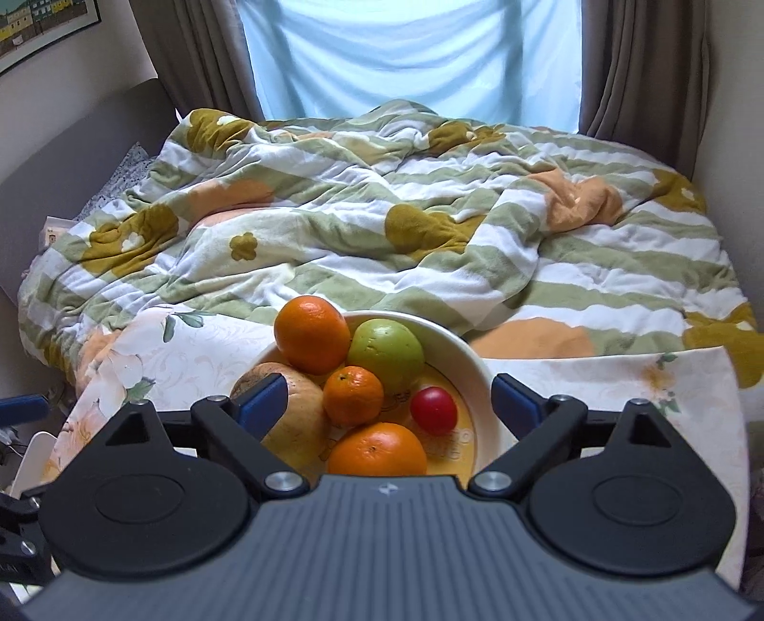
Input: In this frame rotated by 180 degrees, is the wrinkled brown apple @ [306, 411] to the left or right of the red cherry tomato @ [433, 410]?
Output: right
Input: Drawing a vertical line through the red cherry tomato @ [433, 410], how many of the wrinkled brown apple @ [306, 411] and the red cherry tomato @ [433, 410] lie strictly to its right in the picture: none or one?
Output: none
